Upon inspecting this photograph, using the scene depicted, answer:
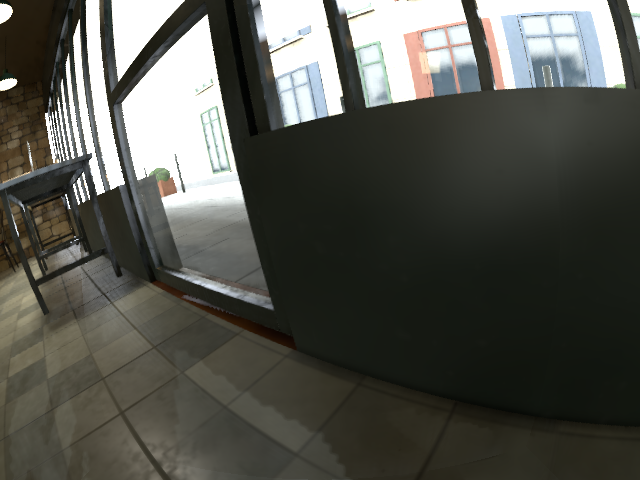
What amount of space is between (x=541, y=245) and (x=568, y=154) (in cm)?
11.5

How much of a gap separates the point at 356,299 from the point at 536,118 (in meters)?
0.397

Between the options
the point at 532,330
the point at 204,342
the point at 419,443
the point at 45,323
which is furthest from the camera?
the point at 45,323

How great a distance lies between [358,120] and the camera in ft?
1.302

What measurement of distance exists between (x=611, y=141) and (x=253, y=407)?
28.31 inches

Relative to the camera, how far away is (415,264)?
0.427 meters

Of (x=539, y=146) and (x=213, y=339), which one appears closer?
(x=539, y=146)

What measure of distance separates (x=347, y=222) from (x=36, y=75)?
19.099ft

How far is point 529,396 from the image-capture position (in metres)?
0.368

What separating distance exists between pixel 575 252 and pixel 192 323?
1.000 m

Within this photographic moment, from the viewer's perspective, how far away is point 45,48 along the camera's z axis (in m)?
2.366

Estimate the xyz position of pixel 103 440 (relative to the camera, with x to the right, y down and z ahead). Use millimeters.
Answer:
(-479, 443, 450)

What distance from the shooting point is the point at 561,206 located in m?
0.272

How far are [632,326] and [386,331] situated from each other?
1.322 ft

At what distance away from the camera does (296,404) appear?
0.543 meters

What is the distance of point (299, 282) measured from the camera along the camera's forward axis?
1.976 ft

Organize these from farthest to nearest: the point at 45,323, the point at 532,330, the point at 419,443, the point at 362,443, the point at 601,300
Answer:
1. the point at 45,323
2. the point at 362,443
3. the point at 419,443
4. the point at 532,330
5. the point at 601,300

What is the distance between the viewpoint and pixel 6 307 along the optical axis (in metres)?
1.367

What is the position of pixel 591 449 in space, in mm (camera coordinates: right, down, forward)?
(425, 328, 257)

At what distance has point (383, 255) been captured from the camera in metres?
0.456

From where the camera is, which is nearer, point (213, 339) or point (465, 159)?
point (465, 159)

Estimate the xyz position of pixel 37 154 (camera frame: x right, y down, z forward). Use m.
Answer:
(-4.645, -1.406, 3.344)

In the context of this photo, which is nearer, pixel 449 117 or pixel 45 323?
pixel 449 117
